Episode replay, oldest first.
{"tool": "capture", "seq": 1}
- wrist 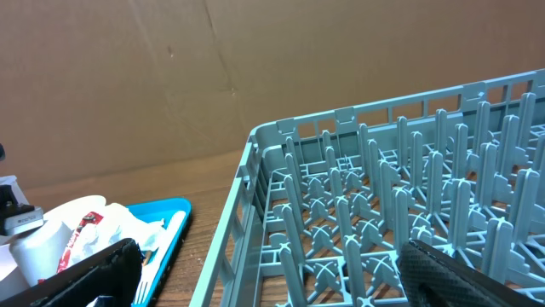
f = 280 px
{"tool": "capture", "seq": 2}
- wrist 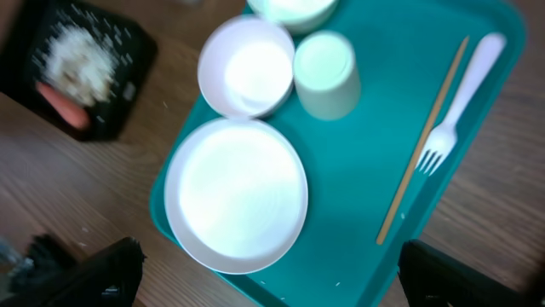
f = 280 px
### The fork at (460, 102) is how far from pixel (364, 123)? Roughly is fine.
96 millimeters

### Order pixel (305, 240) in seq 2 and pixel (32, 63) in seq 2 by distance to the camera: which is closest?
pixel (305, 240) in seq 2

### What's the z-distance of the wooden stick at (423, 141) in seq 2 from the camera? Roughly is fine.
295 millimeters

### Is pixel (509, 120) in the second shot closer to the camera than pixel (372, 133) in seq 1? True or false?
true

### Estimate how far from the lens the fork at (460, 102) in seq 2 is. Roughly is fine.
285 millimeters

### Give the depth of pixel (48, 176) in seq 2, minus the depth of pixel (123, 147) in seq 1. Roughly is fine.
-229 millimeters

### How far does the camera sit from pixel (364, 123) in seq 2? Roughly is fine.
317 millimeters

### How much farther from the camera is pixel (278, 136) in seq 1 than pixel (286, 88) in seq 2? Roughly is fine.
140 millimeters

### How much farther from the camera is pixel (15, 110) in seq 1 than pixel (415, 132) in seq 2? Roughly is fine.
361 millimeters

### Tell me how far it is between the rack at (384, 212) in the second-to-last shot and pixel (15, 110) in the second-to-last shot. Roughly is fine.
840 millimeters

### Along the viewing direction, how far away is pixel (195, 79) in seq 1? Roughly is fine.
587 millimeters

